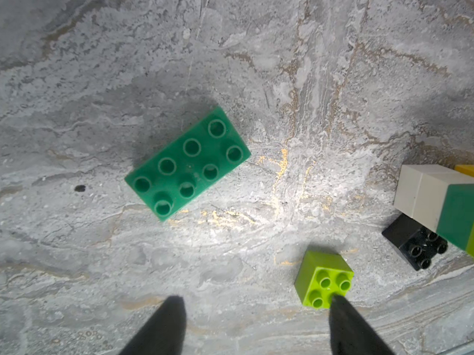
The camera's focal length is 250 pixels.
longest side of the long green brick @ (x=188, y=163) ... 6.3 cm
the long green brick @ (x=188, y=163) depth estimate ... 13.7 cm
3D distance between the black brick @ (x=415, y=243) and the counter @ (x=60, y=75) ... 24.5 cm
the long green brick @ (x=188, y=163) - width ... 3.1 cm
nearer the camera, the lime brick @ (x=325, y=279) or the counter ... the counter
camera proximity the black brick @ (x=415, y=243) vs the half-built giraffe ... the half-built giraffe
